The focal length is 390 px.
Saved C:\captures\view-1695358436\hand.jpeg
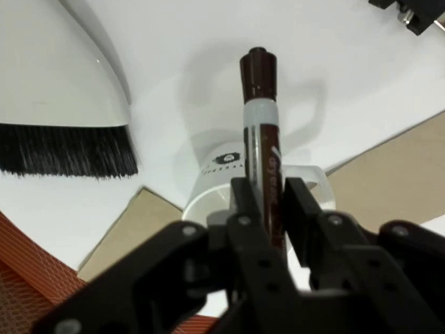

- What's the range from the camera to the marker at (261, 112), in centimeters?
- 17.3 centimeters
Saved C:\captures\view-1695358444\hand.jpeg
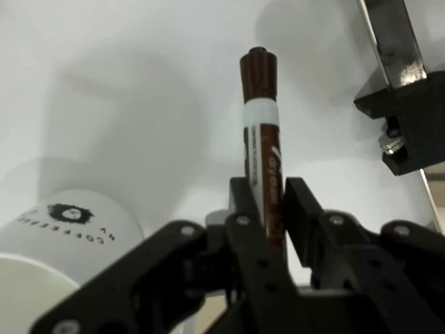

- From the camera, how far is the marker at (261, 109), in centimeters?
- 17.3 centimeters
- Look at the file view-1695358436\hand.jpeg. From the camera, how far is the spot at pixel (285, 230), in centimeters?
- 16.2 centimeters
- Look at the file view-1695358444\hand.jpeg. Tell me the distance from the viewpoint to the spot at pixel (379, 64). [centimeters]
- 18.9 centimeters
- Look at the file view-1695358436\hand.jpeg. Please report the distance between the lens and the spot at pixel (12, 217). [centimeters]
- 43.9 centimeters
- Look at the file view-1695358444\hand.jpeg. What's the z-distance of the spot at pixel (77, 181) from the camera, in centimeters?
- 24.0 centimeters
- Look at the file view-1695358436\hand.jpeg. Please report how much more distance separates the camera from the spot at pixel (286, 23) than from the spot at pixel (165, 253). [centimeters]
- 20.4 centimeters
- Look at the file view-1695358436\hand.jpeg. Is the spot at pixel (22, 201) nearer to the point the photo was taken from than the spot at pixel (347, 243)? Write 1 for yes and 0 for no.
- 0
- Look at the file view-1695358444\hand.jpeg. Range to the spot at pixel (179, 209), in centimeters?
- 24.4 centimeters
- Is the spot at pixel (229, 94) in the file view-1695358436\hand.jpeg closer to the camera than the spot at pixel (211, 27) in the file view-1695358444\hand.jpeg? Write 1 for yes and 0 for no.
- 0
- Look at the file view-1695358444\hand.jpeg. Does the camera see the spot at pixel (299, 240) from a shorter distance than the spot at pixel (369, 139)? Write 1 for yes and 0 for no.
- 1
